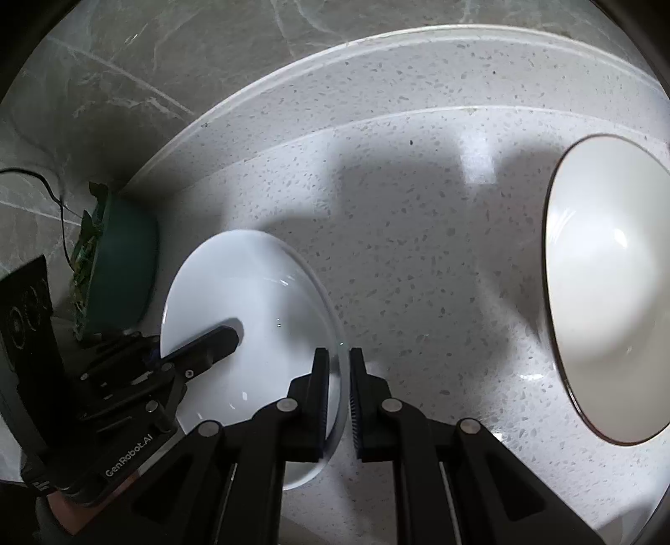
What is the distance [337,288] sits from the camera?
0.14 m

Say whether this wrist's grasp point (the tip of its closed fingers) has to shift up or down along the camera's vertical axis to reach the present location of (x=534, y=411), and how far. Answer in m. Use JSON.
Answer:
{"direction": "down", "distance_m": 0.027}

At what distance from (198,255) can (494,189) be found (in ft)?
0.54

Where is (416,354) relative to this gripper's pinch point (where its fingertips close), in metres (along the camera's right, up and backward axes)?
(0.039, 0.002, 0.008)

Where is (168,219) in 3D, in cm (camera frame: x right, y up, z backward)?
(-19.9, 7.9, -24.8)

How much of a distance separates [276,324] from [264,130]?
0.477 feet

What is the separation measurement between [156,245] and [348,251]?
0.781ft

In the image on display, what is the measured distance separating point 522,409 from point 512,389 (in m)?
0.01

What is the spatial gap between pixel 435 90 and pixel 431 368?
0.17 m

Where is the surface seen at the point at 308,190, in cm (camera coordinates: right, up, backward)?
(-1.9, 6.5, -16.4)

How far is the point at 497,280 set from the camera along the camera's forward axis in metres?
0.11

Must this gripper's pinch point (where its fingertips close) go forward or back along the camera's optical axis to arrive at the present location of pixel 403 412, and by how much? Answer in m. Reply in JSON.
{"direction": "back", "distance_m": 0.058}

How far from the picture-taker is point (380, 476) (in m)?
0.12

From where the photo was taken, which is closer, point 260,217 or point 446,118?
point 446,118

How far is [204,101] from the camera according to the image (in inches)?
5.36

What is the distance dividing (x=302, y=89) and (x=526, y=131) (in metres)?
0.15

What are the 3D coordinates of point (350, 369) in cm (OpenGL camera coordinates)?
(0.5, -3.3, -9.7)

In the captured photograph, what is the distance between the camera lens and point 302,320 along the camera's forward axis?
140mm

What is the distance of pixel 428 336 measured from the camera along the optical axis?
4.75 inches

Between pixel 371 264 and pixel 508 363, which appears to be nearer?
pixel 508 363

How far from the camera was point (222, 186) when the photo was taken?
20.9cm

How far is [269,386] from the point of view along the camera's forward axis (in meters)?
0.15

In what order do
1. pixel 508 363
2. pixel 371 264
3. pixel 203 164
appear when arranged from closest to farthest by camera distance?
pixel 508 363 < pixel 371 264 < pixel 203 164

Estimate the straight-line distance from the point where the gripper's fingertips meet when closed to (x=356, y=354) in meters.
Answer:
0.03

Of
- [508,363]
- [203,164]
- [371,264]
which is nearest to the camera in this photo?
[508,363]

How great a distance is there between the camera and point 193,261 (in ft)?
0.41
